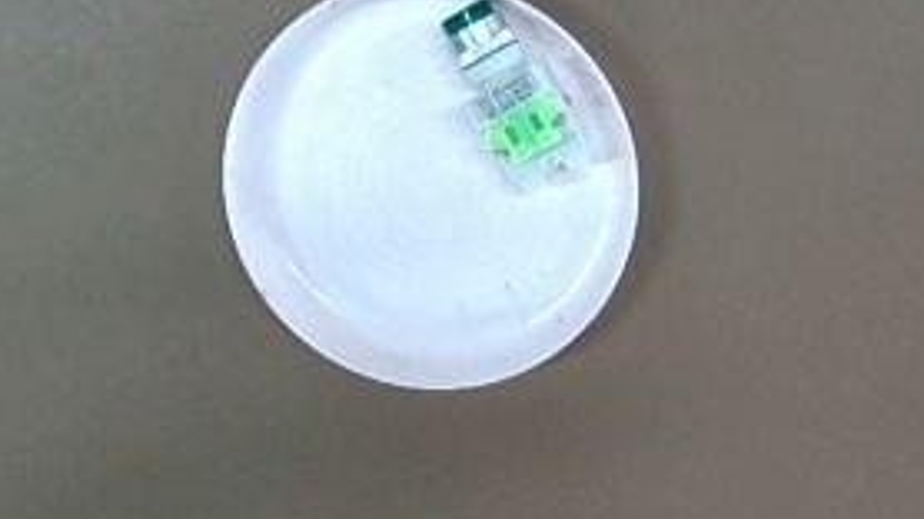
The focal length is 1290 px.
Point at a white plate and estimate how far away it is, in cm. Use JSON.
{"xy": [397, 251], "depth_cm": 58.4}
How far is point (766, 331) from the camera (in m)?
0.581
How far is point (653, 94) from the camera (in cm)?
56.6
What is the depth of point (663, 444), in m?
0.593
